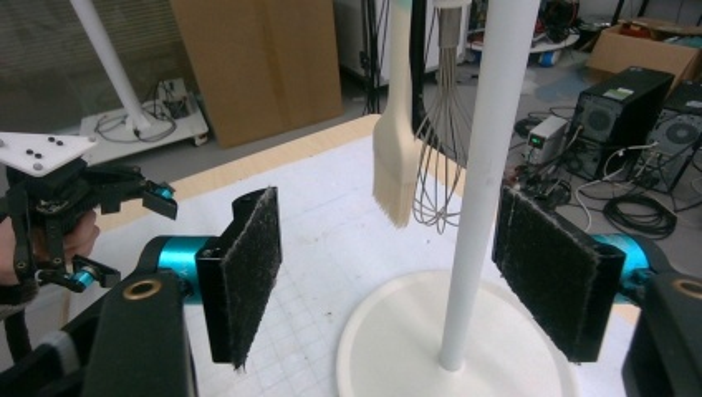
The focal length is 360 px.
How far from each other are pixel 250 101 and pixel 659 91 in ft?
5.891

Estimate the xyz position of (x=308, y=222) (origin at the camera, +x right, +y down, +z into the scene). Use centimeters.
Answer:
(-5.8, 3.3, 49.9)

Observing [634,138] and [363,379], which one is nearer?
[363,379]

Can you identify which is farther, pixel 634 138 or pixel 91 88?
pixel 91 88

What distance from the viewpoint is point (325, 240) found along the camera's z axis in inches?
18.43

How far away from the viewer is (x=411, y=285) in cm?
39.0

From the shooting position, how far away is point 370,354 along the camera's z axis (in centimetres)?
33.2

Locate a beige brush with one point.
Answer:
(396, 166)

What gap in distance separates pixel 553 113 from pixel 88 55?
8.889ft

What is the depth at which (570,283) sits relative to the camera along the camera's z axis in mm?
72

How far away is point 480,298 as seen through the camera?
367 mm

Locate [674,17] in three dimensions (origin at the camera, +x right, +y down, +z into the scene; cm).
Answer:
(207.2, -116.2, 229.2)

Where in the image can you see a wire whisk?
[439, 156]

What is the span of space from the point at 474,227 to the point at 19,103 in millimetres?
2758

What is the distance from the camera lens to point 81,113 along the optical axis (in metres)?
2.219

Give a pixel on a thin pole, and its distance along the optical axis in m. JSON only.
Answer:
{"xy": [484, 166], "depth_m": 0.183}

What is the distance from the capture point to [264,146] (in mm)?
1939

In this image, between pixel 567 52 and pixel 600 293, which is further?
pixel 567 52

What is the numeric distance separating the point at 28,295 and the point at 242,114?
1.640 meters

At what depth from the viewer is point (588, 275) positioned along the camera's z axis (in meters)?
0.067
